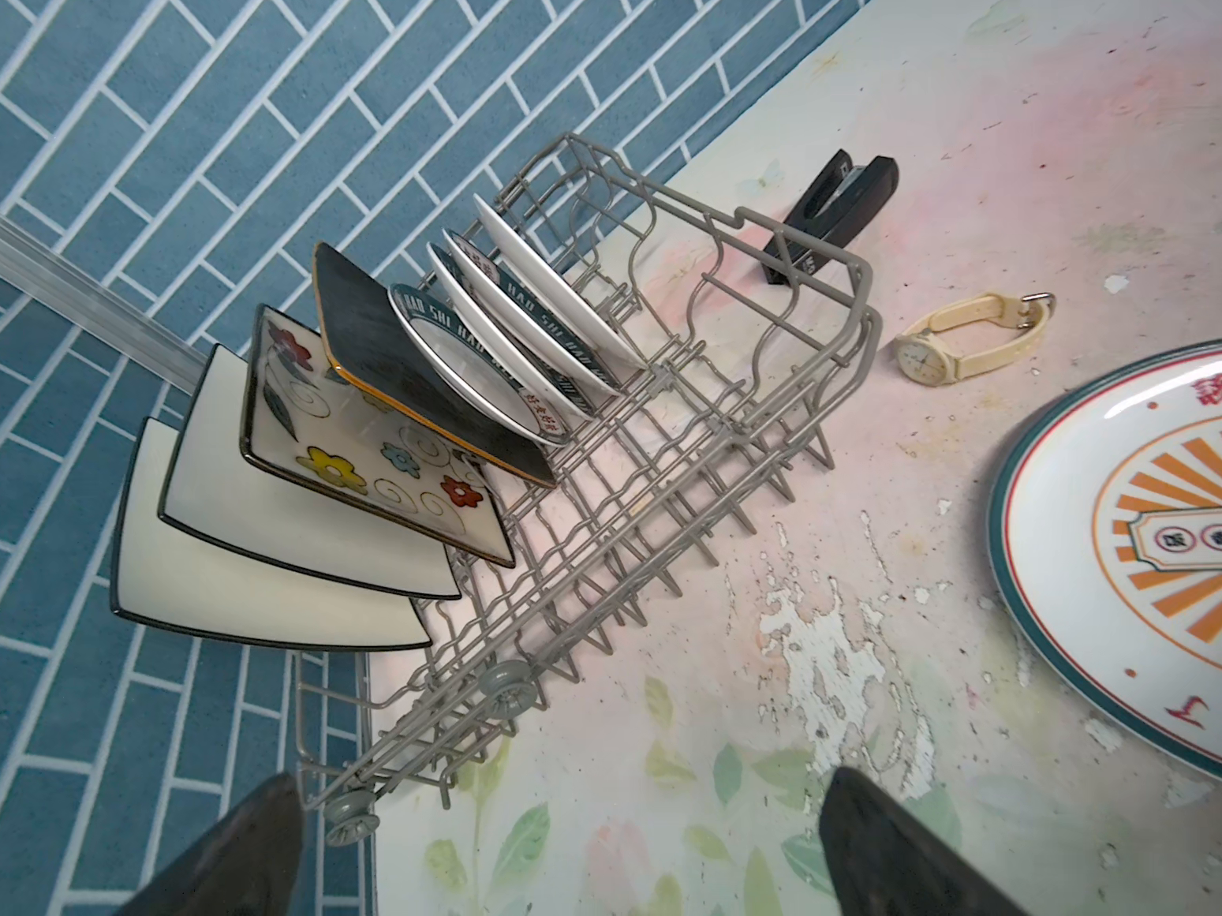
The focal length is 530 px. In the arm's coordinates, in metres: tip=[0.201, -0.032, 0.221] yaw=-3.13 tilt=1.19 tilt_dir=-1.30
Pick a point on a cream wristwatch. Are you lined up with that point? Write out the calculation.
Cream wristwatch: pixel (928, 361)
Spot straight below the gripper: (815, 853)
Offset right in the image ≈ 0.125 m
Offset up in the image ≈ 0.214 m
Image right, in the arm's axes = (cos(yaw), sin(yaw)) = (cos(-3.13), sin(-3.13)) = (-1.000, -0.012)
Image up, in the arm's axes = (-sin(yaw), cos(yaw)) = (0.012, -1.000)
Move = offset right × image right + offset up × image up = 0.125 × (-1.000, -0.012) + 0.214 × (0.012, -1.000) = (-0.122, -0.215) m
Target = tip + move = (0.201, -0.032) + (-0.122, -0.215) = (0.079, -0.247) m
Distance to move = √((-0.122)² + (-0.215)²) = 0.247 m
Lined up (within 0.02 m)? 0.247 ≥ 0.02, so no
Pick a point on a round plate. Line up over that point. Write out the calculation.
Round plate: pixel (1164, 490)
Spot straight below the gripper: (815, 853)
Offset right in the image ≈ 0.178 m
Offset up in the image ≈ 0.116 m
Image right, in the arm's axes = (cos(yaw), sin(yaw)) = (cos(-3.13), sin(-3.13)) = (-1.000, -0.012)
Image up, in the arm's axes = (-sin(yaw), cos(yaw)) = (0.012, -1.000)
Move = offset right × image right + offset up × image up = 0.178 × (-1.000, -0.012) + 0.116 × (0.012, -1.000) = (-0.177, -0.118) m
Target = tip + move = (0.201, -0.032) + (-0.177, -0.118) = (0.024, -0.150) m
Distance to move = √((-0.177)² + (-0.118)²) = 0.213 m
Lined up before moving (within 0.02 m)? 0.213 ≥ 0.02, so no
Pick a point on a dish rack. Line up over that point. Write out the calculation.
Dish rack: pixel (754, 352)
Spot straight below the gripper: (815, 853)
Offset right in the image ≈ 0.038 m (as if seen from straight overhead; perspective puts the point's pixel left of the landing spot)
Offset up in the image ≈ 0.281 m
Image right, in the arm's axes = (cos(yaw), sin(yaw)) = (cos(-3.13), sin(-3.13)) = (-1.000, -0.012)
Image up, in the arm's axes = (-sin(yaw), cos(yaw)) = (0.012, -1.000)
Move = offset right × image right + offset up × image up = 0.038 × (-1.000, -0.012) + 0.281 × (0.012, -1.000) = (-0.035, -0.281) m
Target = tip + move = (0.201, -0.032) + (-0.035, -0.281) = (0.166, -0.313) m
Distance to move = √((-0.035)² + (-0.281)²) = 0.283 m
Lined up before moving (within 0.02 m)? 0.283 ≥ 0.02, so no
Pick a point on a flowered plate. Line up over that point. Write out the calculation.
Flowered plate: pixel (323, 434)
Spot straight below the gripper: (815, 853)
Offset right in the image ≈ -0.222 m
Offset up in the image ≈ 0.219 m
Image right, in the arm's axes = (cos(yaw), sin(yaw)) = (cos(-3.13), sin(-3.13)) = (-1.000, -0.012)
Image up, in the arm's axes = (-sin(yaw), cos(yaw)) = (0.012, -1.000)
Move = offset right × image right + offset up × image up = -0.222 × (-1.000, -0.012) + 0.219 × (0.012, -1.000) = (0.225, -0.216) m
Target = tip + move = (0.201, -0.032) + (0.225, -0.216) = (0.426, -0.248) m
Distance to move = √(0.225² + (-0.216)²) = 0.312 m
Lined up before moving (within 0.02 m)? 0.312 ≥ 0.02, so no
